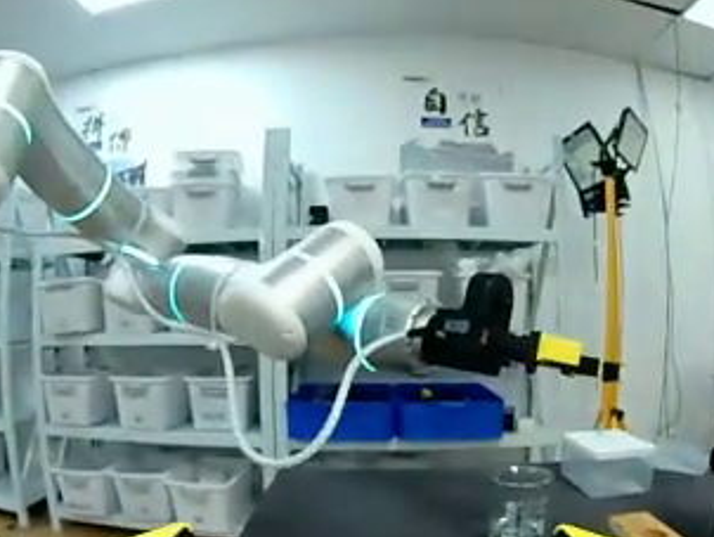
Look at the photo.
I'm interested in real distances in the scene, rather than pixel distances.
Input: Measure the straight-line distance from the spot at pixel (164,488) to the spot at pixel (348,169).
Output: 1.76 meters
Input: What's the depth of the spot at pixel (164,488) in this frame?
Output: 1.84 meters
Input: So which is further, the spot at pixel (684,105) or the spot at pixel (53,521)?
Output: The spot at pixel (684,105)
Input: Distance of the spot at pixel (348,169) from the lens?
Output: 2.54 meters
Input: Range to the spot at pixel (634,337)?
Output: 2.36 meters
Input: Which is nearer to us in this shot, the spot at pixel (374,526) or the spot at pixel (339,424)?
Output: The spot at pixel (374,526)
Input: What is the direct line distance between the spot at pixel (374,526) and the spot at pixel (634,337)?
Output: 2.36 meters
